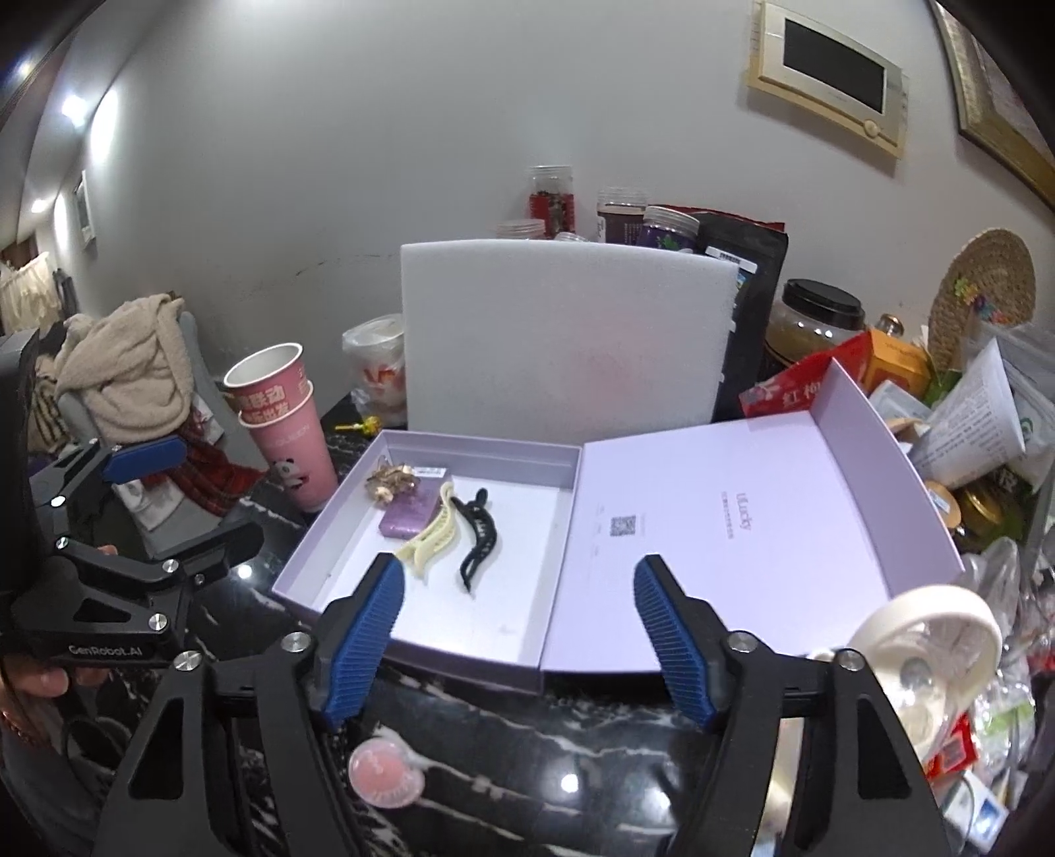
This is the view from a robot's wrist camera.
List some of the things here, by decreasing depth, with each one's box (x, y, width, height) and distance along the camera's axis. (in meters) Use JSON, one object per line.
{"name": "gold hair claw", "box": [365, 458, 52, 48], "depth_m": 0.394}
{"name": "purple square packet", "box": [379, 467, 70, 73], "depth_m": 0.382}
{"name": "black hair clip", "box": [451, 488, 46, 103], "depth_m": 0.379}
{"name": "white foam sheet", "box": [402, 239, 335, 206], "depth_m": 0.355}
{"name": "pink paper cup", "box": [239, 382, 99, 130], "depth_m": 0.353}
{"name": "glass jar black lid", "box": [783, 279, 81, 51], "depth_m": 0.344}
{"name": "cream hair clip", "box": [394, 481, 64, 98], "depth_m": 0.339}
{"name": "pink round container", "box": [223, 343, 87, 82], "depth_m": 0.308}
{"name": "white foam sheet", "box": [311, 475, 261, 191], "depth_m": 0.307}
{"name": "red snack bag", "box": [739, 331, 132, 86], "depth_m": 0.295}
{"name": "lavender gift box", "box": [274, 362, 687, 328], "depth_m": 0.222}
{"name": "pink round container", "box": [348, 737, 77, 72], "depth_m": 0.201}

